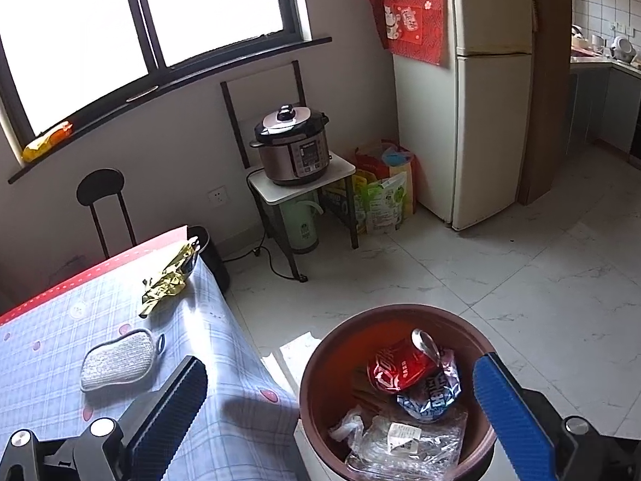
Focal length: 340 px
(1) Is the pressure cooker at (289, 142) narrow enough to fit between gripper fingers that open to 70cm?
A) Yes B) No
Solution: A
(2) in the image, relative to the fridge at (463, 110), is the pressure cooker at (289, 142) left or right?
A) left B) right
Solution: A
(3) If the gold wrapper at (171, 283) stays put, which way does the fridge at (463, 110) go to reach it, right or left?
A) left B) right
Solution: A
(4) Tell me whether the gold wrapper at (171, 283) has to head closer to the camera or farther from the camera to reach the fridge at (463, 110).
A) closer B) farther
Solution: B
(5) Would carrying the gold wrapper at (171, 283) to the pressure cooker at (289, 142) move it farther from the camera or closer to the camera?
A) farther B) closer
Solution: A
